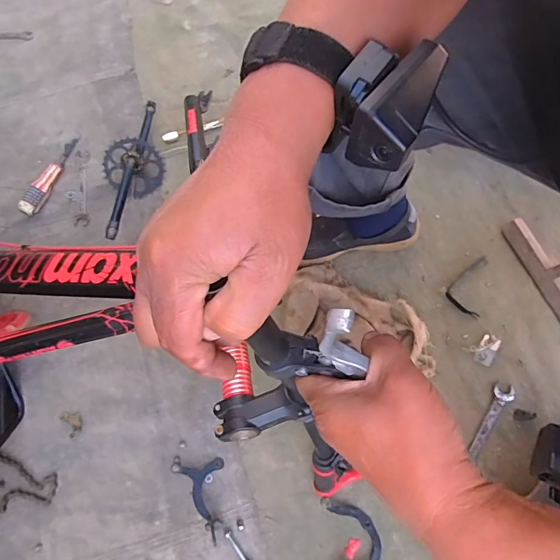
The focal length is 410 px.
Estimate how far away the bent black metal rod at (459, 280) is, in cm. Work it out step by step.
Edge pixels: (482, 256), (473, 317)
True span across the line of sight ≈ 10.9 cm
Span in the image = √((482 - 473)² + (317 - 256)²) = 62 px
Depth = focal length × true span / span in the image = 410 × 10.9 / 62 = 72.1 cm
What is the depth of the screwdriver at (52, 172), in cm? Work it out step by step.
Edge pixels: (76, 138), (23, 214)
True span across the line of sight ≈ 17.9 cm
Span in the image = √((76 - 23)² + (214 - 138)²) = 93 px
Depth = focal length × true span / span in the image = 410 × 17.9 / 93 = 78.9 cm
